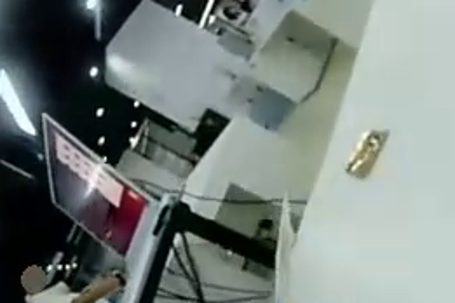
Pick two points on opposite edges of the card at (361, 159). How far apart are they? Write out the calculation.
True size ~ 6.6 cm
Edges: (353, 177), (377, 130)
Size in the image = sqrt((377 - 353)**2 + (177 - 130)**2) = 53 px
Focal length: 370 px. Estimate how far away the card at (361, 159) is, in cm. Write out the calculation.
Depth = focal length * true size / size in the image = 370 * 6.6 / 53 = 46.1 cm
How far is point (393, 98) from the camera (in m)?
0.455
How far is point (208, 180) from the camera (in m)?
2.006
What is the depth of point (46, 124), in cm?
51.5
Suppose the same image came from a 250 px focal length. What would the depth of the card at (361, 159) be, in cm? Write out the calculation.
Depth = focal length * true size / size in the image = 250 * 6.6 / 53 = 31.1 cm
